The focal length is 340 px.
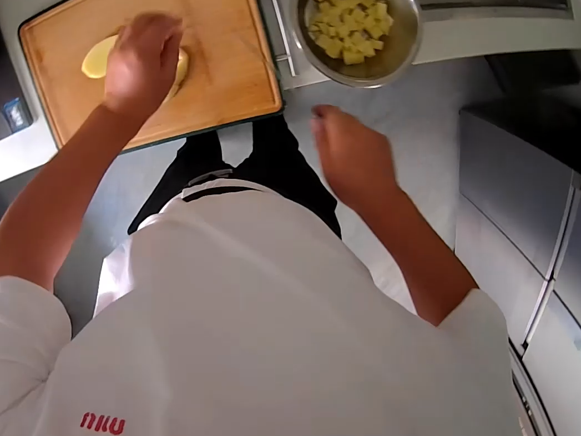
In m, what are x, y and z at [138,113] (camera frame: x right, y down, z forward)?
(-0.176, -0.124, 0.360)

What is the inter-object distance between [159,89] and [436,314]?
455mm

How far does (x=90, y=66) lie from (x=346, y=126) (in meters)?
0.420

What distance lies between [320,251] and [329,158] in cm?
12.7

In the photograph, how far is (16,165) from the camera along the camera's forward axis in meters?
0.592

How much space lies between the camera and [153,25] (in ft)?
1.073

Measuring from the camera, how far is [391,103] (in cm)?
126.6

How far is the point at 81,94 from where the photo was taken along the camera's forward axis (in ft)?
1.628

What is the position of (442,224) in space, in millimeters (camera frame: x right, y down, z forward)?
(786, 42, 1617)

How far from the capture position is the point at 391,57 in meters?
0.557

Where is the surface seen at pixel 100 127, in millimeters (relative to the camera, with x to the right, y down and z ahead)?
(-220, -106, 345)

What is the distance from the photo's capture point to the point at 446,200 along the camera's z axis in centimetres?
153.3

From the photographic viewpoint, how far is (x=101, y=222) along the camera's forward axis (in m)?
1.403

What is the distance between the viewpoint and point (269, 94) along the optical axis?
0.550 metres

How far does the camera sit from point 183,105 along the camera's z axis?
53.9cm

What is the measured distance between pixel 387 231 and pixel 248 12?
1.283 feet

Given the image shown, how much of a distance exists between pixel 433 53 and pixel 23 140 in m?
0.920
